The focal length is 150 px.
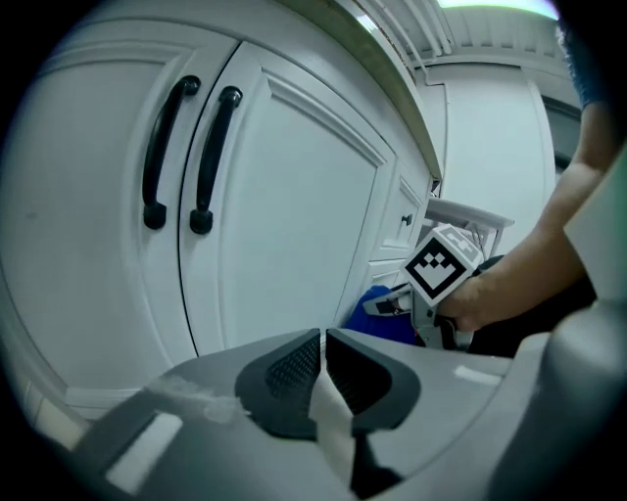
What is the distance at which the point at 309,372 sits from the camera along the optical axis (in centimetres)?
8.3

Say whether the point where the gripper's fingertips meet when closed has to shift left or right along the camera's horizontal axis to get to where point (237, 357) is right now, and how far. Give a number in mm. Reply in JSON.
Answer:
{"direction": "left", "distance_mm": 47}

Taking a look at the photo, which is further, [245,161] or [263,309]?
[263,309]

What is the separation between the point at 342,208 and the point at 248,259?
5.51 inches

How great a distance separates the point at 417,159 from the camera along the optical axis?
0.309 metres

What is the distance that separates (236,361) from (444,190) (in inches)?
61.43

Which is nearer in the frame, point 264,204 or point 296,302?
point 264,204

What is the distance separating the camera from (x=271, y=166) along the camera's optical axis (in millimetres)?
123

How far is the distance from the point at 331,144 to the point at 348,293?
25.6 centimetres

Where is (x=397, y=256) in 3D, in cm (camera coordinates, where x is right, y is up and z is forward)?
(23.5, -0.8, 40.4)

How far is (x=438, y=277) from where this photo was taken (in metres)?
0.139

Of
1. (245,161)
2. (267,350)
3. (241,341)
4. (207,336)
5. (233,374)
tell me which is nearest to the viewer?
(233,374)

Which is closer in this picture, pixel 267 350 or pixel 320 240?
pixel 267 350

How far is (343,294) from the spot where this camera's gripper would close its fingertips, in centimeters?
17.8

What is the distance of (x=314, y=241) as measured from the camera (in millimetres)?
190

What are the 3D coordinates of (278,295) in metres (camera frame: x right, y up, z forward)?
(-0.049, -0.052, 0.182)

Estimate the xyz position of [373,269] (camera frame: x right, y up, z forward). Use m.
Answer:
(0.126, -0.035, 0.319)

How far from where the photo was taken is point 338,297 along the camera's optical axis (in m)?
0.276

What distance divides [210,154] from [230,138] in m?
0.031

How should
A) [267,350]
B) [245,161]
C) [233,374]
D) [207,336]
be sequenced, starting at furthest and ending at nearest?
[207,336]
[245,161]
[267,350]
[233,374]

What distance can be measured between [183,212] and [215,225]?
0.090 ft

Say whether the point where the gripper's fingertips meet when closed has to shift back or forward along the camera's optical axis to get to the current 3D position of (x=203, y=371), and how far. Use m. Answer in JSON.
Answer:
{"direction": "back", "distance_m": 0.065}

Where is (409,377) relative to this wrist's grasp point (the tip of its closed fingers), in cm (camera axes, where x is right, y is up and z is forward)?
(2.9, 0.4, -6.7)

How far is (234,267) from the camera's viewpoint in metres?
0.133

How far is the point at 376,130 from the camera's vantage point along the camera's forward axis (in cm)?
18.7

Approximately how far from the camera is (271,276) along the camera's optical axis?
16.6 centimetres

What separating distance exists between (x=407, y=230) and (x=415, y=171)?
17.0cm
